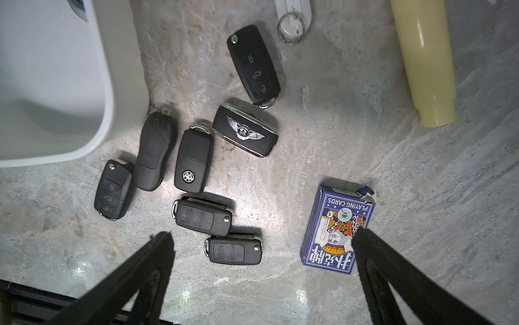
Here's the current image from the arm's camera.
Question: Compared to the blue playing-card pack, does the cream flashlight lie to the left or the right in this wrist-camera image?
Answer: right

Question: To get to the cream flashlight, what vertical direction in the photo does the blue playing-card pack need to move in?
Answer: up

